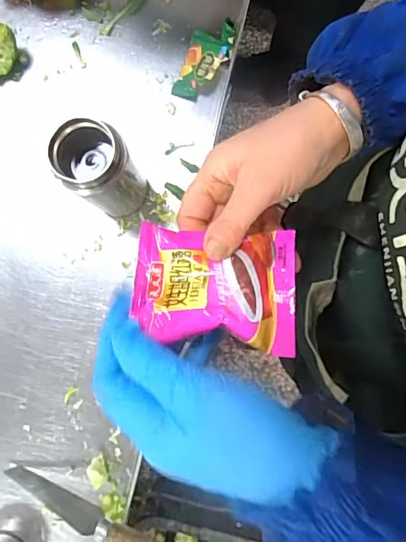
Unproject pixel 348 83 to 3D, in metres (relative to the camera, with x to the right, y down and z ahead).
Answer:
(0.091, -0.117, 0.274)

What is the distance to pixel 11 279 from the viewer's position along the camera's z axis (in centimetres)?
51.4

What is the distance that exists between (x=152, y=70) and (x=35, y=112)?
0.147 meters

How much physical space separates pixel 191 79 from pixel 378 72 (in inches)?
10.58

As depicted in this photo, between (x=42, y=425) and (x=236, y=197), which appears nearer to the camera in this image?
(x=236, y=197)

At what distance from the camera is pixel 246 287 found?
28.0 cm

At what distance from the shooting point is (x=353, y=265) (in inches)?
15.83

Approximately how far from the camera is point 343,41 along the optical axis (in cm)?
28.9

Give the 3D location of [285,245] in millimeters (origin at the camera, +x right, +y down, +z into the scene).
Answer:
(52, -19, 300)

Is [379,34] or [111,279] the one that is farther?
[111,279]

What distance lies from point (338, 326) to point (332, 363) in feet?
0.114

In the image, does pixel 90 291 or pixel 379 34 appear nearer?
pixel 379 34

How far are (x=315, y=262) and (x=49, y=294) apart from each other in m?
0.283

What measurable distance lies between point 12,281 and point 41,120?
185 mm

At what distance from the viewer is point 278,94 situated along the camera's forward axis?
52.14 inches

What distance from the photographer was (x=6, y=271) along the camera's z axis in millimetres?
515

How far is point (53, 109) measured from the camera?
51.8 centimetres

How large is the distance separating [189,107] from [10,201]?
232mm

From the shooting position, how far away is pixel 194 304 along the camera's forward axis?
27.6cm

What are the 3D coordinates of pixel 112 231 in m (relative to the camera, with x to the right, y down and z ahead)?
(-0.099, -0.047, 0.513)

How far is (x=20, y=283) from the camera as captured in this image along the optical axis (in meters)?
0.514
